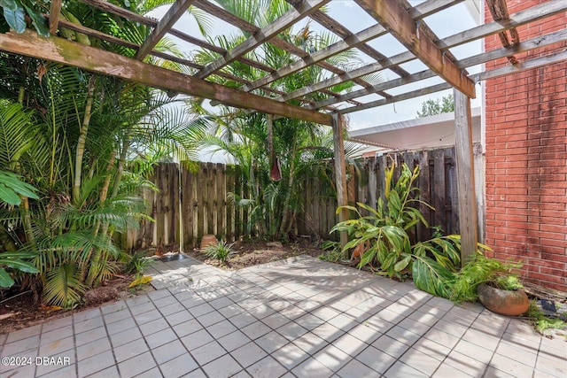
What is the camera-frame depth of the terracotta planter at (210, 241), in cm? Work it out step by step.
Edge pixels: (200, 242), (218, 242)
Physical size parallel to the image plane ≈ 30.6 cm
Size in pixels = 218 - 200 = 18 px
Focal length ≈ 260 px
Distance = focal length × physical size / size in pixels = 260 × 30.6 / 18 = 442.0 cm
